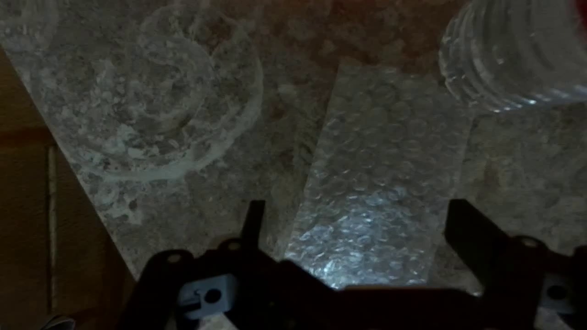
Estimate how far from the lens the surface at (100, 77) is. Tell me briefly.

Looks like 190 mm.

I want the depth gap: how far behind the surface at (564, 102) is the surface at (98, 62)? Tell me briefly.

Roughly 56 mm farther from the camera.

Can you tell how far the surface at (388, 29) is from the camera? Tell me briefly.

About 188 mm from the camera.

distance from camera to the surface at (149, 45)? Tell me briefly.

189 mm from the camera.

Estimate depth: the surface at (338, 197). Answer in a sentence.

The surface at (338, 197) sits about 191 mm away.

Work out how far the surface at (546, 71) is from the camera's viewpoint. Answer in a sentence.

The camera is 118 mm from the surface at (546, 71).

